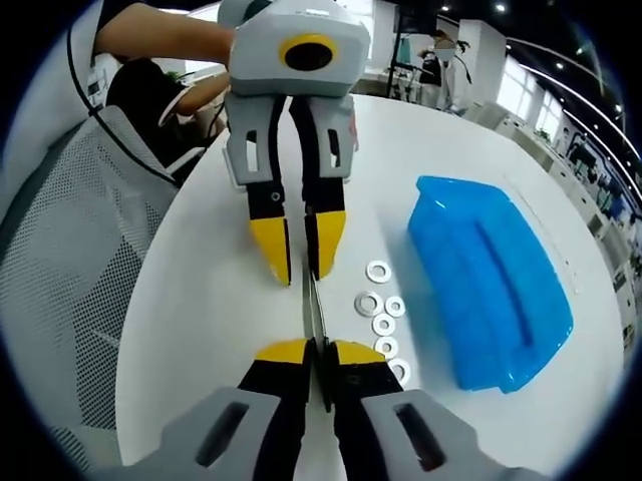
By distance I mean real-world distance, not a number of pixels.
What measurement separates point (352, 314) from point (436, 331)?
65mm

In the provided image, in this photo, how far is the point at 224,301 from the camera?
13.6 centimetres

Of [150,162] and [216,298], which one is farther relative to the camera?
[150,162]

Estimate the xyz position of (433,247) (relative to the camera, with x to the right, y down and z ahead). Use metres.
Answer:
(0.083, 0.001, 0.144)

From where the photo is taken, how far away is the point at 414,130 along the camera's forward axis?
376 millimetres

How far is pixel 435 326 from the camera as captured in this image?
5.18 inches

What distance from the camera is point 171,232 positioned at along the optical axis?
17.1 centimetres

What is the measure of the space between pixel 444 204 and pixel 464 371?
14.4 cm

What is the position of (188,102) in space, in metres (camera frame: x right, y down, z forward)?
(-0.375, -0.396, 0.397)

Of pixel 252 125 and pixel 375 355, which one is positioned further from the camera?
pixel 252 125

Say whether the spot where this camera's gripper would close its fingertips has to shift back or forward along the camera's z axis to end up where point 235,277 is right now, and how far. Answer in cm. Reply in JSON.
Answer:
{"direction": "forward", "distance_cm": 2.3}

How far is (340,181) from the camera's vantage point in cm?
13.2

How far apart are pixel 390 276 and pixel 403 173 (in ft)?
0.526

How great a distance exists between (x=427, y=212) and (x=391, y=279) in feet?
0.192

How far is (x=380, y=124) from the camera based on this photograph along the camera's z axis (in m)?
0.372

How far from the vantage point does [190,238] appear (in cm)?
16.9

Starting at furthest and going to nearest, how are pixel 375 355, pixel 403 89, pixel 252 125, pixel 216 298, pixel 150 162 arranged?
1. pixel 403 89
2. pixel 150 162
3. pixel 216 298
4. pixel 252 125
5. pixel 375 355

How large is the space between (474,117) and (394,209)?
282.5 centimetres

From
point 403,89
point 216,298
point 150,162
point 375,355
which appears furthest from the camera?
point 403,89

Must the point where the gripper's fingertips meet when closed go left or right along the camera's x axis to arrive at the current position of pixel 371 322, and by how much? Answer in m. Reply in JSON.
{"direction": "right", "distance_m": 0.028}

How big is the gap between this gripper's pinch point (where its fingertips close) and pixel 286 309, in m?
0.036

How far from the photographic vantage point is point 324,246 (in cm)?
13.7

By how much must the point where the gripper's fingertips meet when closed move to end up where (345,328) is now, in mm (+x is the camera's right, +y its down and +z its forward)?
(10, -8, 5)

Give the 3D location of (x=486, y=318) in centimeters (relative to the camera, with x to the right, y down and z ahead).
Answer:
(9.1, 4.1, 8.7)

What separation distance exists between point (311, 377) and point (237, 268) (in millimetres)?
96

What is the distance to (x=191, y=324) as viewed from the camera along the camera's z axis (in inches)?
4.78
